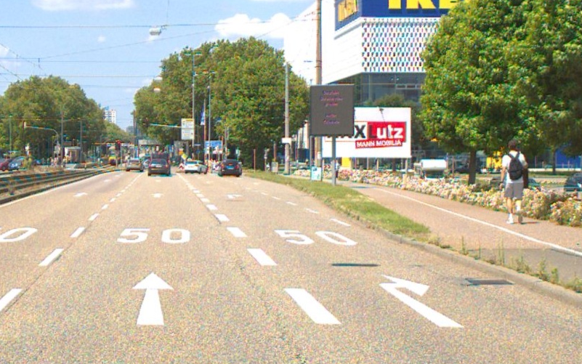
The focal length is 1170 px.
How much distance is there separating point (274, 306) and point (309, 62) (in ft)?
208

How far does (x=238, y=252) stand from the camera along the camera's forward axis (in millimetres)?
19972

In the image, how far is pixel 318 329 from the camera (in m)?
11.1

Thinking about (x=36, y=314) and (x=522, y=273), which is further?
(x=522, y=273)

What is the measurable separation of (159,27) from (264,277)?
2051 inches

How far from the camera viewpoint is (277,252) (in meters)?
19.9

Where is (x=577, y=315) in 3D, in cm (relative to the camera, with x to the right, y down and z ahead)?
(298, 134, 1262)

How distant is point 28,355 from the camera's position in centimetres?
957

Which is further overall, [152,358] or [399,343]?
[399,343]

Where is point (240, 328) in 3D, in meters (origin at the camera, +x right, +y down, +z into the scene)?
(-0.48, 1.31, 11.09)

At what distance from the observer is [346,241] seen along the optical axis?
75.1 feet

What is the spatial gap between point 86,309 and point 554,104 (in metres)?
17.9

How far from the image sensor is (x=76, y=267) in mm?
16991

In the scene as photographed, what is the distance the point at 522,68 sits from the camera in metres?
27.7

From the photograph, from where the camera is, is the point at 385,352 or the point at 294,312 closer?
the point at 385,352

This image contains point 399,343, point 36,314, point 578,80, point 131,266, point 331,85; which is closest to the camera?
point 399,343

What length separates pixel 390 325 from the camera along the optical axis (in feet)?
37.7

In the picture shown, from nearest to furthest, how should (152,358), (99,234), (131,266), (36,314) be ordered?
1. (152,358)
2. (36,314)
3. (131,266)
4. (99,234)

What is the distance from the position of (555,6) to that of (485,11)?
1163cm

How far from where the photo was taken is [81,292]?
45.2ft

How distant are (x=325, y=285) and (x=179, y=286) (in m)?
1.86

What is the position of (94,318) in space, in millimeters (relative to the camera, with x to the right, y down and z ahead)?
(-1966, 1303, 11645)

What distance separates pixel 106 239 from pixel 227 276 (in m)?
7.13
